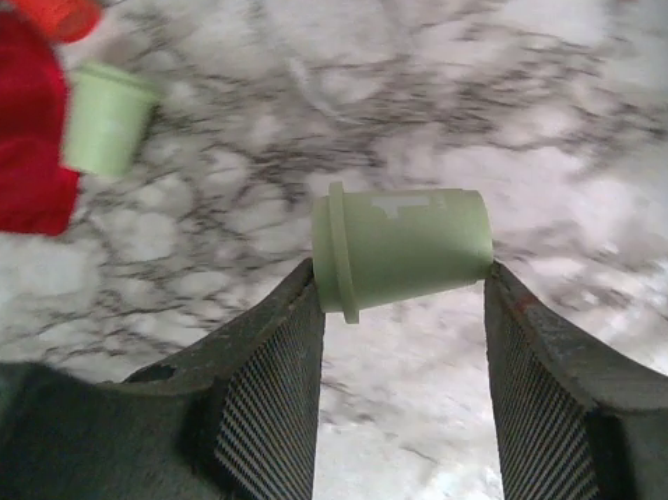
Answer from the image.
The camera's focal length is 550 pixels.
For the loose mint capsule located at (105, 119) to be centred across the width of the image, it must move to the right.
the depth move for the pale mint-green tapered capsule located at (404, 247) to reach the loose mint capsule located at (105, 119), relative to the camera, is farther
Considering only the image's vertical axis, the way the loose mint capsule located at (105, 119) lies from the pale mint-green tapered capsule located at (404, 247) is up.
